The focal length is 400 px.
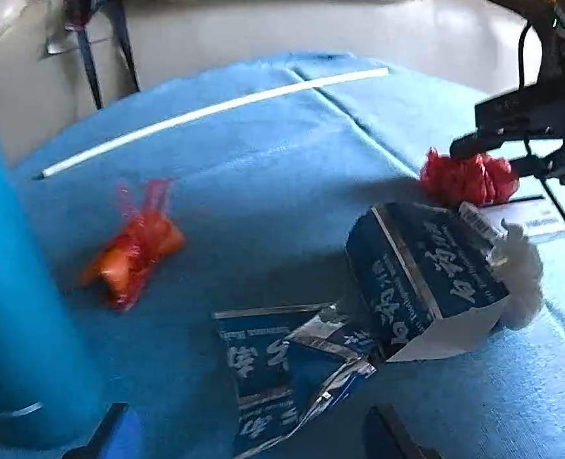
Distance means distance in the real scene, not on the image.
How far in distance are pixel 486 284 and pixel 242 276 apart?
0.471 ft

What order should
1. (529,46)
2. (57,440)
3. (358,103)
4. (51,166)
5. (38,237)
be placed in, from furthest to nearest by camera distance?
(529,46)
(358,103)
(51,166)
(38,237)
(57,440)

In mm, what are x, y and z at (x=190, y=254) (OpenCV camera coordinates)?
(-60, 16, 259)

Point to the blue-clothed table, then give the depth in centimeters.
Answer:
(545,446), 15.4 centimeters

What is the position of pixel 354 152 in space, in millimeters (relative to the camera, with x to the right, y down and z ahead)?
(71, -77, 386)

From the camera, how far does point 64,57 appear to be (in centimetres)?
55.2

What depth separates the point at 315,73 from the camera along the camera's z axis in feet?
1.982

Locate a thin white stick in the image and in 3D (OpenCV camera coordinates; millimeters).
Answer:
[211, 109], at (-83, -148, 466)

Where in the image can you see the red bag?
(466, 177)

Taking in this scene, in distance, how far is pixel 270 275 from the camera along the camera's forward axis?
245 mm

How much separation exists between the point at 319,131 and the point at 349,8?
371 mm

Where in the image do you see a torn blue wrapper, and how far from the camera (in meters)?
[289, 374], 0.167 meters

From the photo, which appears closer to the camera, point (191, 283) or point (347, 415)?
point (347, 415)

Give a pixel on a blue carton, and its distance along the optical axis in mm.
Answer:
[427,275], 197 mm

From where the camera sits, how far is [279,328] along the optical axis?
207 millimetres

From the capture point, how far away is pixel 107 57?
1.901ft

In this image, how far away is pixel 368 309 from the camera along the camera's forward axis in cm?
22.4

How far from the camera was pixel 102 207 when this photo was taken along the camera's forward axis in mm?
302

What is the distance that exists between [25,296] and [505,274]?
242 millimetres

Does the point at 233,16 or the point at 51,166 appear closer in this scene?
the point at 51,166

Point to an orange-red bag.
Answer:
(135, 249)

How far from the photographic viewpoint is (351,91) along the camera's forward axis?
21.39 inches

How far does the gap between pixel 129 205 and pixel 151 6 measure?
0.451 meters
